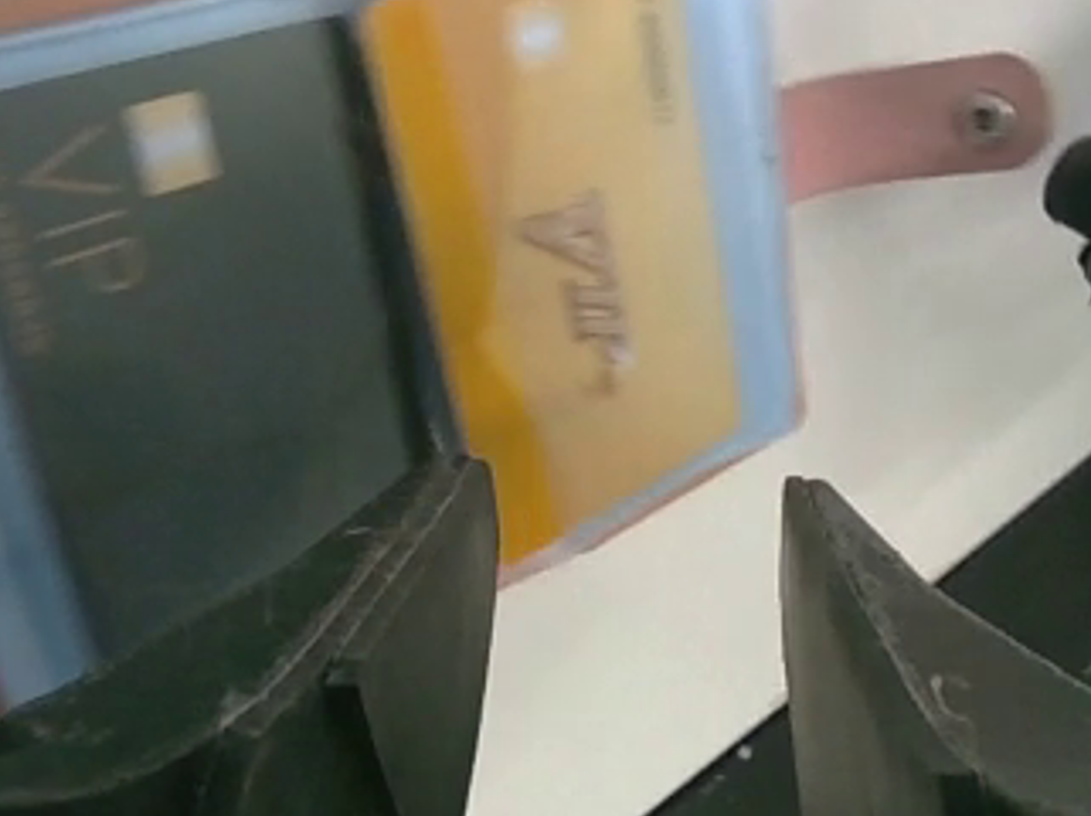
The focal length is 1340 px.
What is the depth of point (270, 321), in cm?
17.5
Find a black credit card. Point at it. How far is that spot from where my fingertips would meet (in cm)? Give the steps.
Where the fingertips would meet: at (627, 482), depth ≈ 15.0 cm
Black credit card: at (171, 215), depth ≈ 16.4 cm
Ahead = object depth - fingertip depth = 16.4 - 15.0 = 1.4 cm
Right of the fingertips ≈ -5.7 cm
Down from the fingertips ≈ -3.1 cm
Total distance = √(ahead² + right² + down²) = √(1.4² + (-5.7)² + (-3.1)²) = 6.6 cm
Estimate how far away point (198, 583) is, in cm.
17.5
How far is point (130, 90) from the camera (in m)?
0.16
